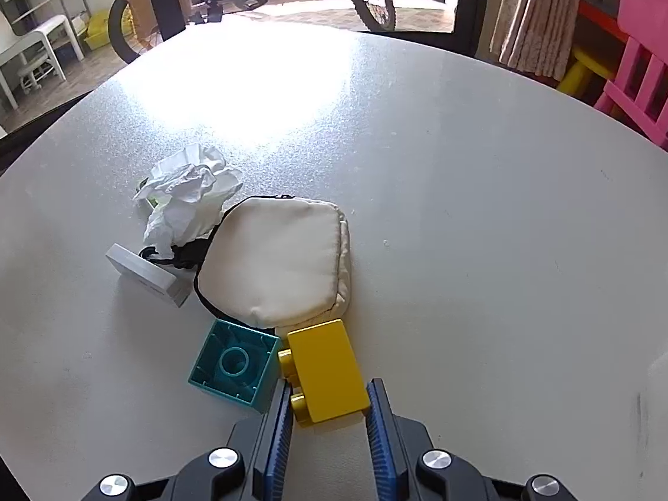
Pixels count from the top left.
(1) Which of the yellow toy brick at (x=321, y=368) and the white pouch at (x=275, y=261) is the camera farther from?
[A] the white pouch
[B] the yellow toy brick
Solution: A
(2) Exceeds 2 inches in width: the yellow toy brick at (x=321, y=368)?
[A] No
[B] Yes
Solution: A
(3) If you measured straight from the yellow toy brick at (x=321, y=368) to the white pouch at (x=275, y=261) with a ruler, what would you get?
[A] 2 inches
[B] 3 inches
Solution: B
